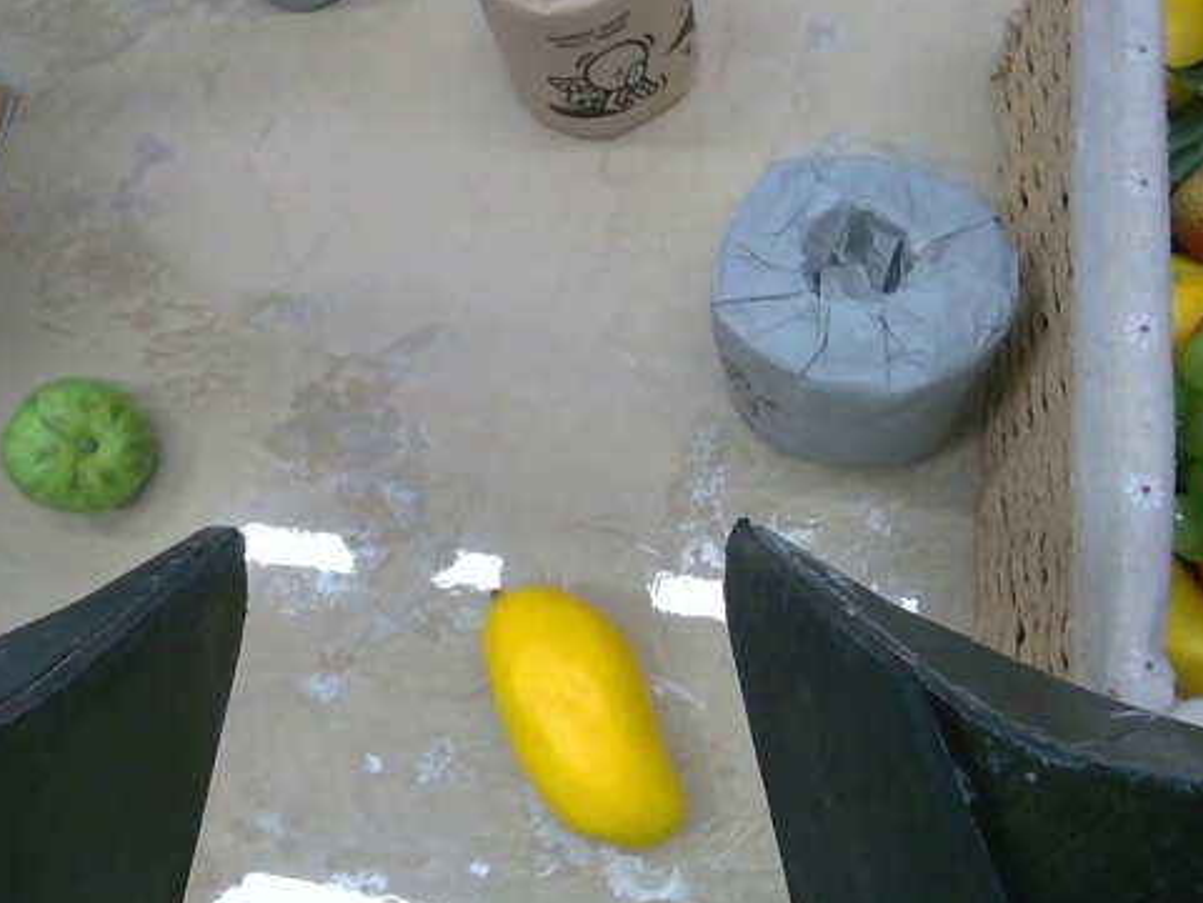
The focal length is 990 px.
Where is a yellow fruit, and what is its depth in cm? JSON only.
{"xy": [566, 676], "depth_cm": 40.9}
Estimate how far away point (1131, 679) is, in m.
0.246
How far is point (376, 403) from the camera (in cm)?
53.7
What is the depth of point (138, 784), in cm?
10.5
